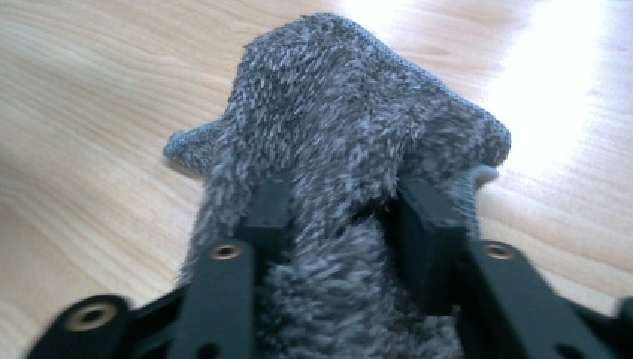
* **pixel (571, 165) ↔ pixel (139, 219) distance (inches):** 7.6
* **pixel (139, 219) depth from viewpoint (inches):** 5.3
* **lens-to-pixel (336, 252) distance (inches):** 3.0
* **true distance pixel (182, 187) to pixel (493, 311) (inches):** 5.1
